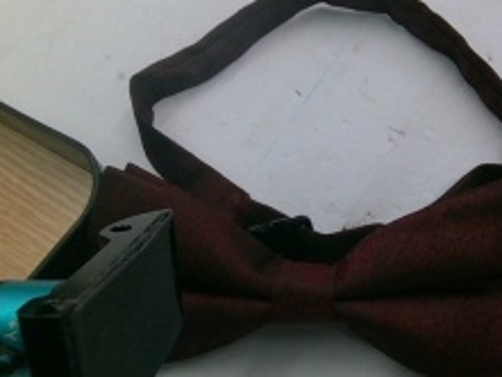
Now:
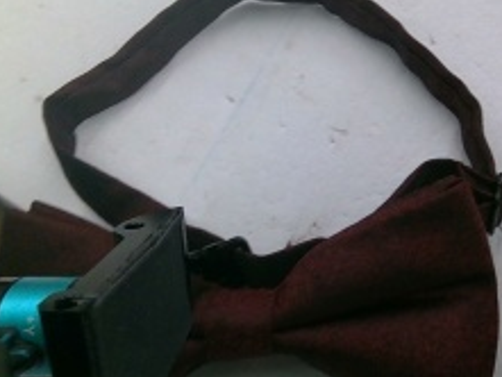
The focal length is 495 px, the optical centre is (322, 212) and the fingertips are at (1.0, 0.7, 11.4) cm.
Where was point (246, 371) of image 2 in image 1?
[305, 334]
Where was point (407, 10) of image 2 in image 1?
[469, 27]
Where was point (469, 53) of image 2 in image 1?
out of view
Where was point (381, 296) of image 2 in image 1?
[433, 279]
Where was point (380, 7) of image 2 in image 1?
[447, 23]
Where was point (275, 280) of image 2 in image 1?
[336, 257]
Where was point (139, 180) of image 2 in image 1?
[210, 157]
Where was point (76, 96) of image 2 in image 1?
[158, 76]
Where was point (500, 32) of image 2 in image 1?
out of view
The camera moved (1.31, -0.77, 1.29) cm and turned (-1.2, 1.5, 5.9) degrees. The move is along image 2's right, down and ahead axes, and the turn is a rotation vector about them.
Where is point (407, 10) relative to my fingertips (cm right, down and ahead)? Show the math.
Same point in image 1: (469, 27)
Lens distortion: small
Corrected for the turn = (469, 27) rotated by (1.2, -1.5, -5.9) degrees = (436, 3)
Parallax in x = 436 - 407 = 29 px
Pixels from centre = 436 - 322 = 114 px
Depth = (focal length * move right - pixels from centre * move ahead) / parallax = (495 * 1.31 - 114 * 1.29) / 29 = (648.45 - 147.06) / 29 = 501.39 / 29 = 17.3 cm
Right of the camera = (x - centre x) * depth / focal length = (407 - 322) * 17.3 / 495 = 3.0 cm
Down from the camera = (y - centre y) * depth / focal length = (10 - 212) * 17.3 / 495 = -7.1 cm
From the fingertips = (right, down, depth) - fingertips = (3.0, -7.1, 17.3) - (1.0, 0.7, 11.4) = (2.0, -7.8, 5.9) cm
Between the fingers? no
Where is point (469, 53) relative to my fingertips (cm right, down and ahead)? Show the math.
Same point in image 1: out of view, so can't triangulate
Depth by eye: about 16.3 cm
Right of the camera = (x - centre x) * depth / focal length = (469 - 322) * 16.3 / 495 = 4.8 cm
Down from the camera = (y - centre y) * depth / focal length = (53 - 212) * 16.3 / 495 = -5.2 cm
From the fingertips = (right, down, depth) - fingertips = (4.8, -5.2, 16.3) - (1.0, 0.7, 11.4) = (3.8, -5.9, 4.9) cm
Between the fingers? no
